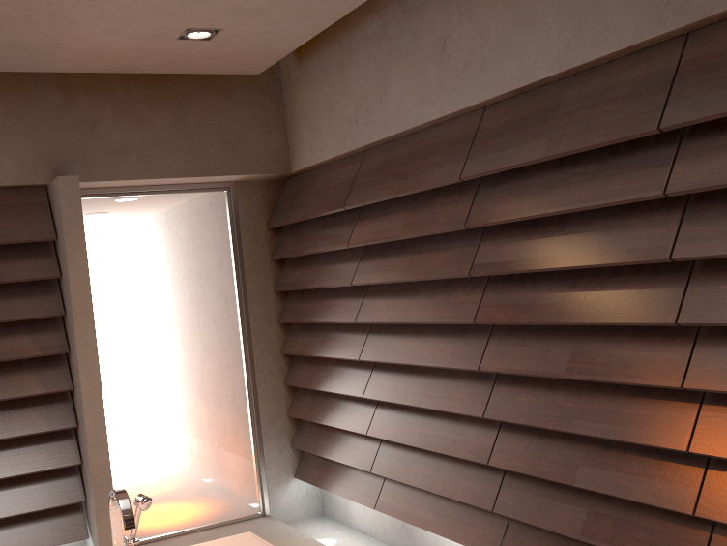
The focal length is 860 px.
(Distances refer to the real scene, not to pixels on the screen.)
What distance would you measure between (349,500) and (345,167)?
190cm

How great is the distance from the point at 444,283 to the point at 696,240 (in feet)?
4.50

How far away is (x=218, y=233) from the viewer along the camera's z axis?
502 centimetres

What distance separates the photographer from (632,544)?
9.22 feet

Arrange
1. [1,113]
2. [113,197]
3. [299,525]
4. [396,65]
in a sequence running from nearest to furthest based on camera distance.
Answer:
[396,65]
[1,113]
[113,197]
[299,525]

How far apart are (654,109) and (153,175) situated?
109 inches

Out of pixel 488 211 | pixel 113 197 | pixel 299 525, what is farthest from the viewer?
pixel 299 525

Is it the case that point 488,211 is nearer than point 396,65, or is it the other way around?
point 488,211

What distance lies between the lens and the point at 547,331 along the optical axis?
3.17 meters

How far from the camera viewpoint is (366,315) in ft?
13.8

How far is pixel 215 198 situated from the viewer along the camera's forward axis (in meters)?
5.02

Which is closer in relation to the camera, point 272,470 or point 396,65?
point 396,65

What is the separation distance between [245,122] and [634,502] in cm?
298

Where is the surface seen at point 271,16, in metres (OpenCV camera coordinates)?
(-0.39, -1.08, 3.64)

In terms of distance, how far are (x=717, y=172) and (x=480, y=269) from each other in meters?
1.10

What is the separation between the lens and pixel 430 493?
3.96 metres

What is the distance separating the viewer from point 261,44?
159 inches

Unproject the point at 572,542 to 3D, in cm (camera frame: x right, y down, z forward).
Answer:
(76, 98, 314)

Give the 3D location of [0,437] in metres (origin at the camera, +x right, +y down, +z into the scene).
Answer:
(-1.76, 0.79, 4.04)

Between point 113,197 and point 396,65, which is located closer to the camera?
point 396,65

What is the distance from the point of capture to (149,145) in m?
4.55

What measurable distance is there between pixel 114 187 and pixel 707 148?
3225 millimetres

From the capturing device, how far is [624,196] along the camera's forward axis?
271cm
